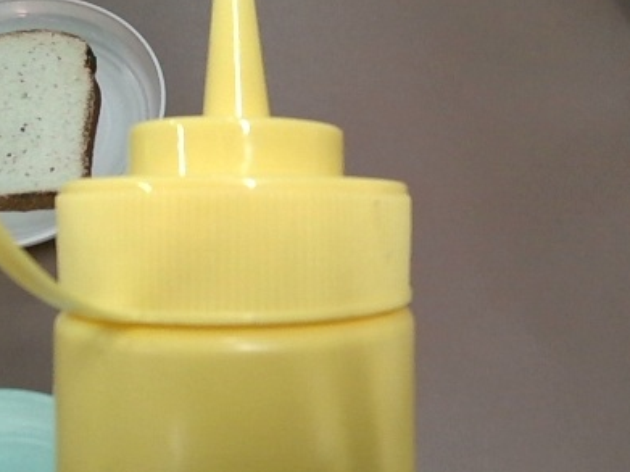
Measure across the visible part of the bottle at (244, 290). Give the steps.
Physical size: about 5.0 cm
Edges: (71, 290), (410, 290)
Size in pixels = 410 - 71 = 339 px
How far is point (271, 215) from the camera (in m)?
0.081
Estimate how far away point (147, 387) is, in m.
0.081
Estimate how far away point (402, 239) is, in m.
0.095
